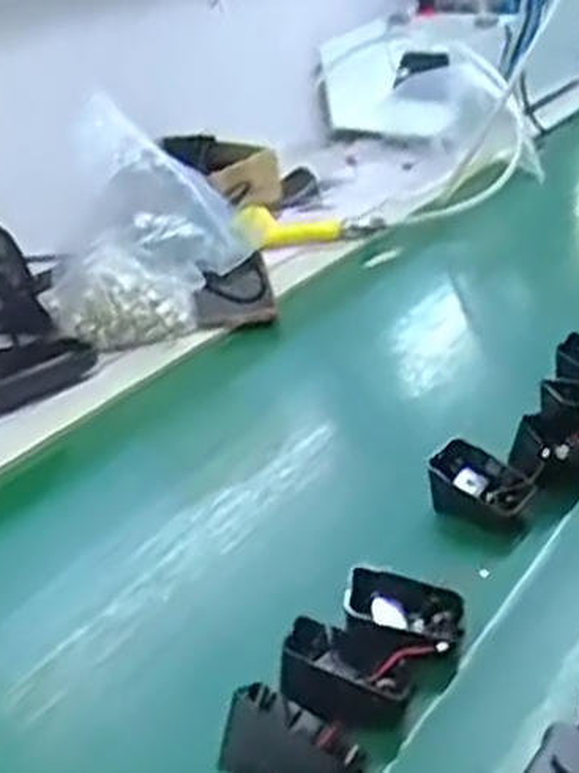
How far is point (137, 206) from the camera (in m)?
0.866
